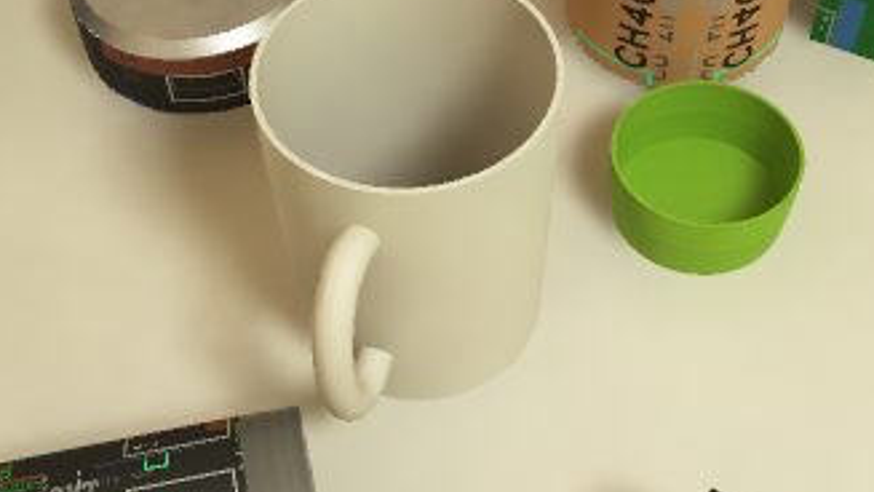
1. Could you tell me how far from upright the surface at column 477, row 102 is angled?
1 degree
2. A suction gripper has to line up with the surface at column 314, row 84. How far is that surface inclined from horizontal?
89 degrees
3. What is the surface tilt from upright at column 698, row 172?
90 degrees
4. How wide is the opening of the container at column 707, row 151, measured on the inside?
2.1 inches
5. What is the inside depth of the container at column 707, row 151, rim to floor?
0.9 inches
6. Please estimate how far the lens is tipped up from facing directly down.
36 degrees
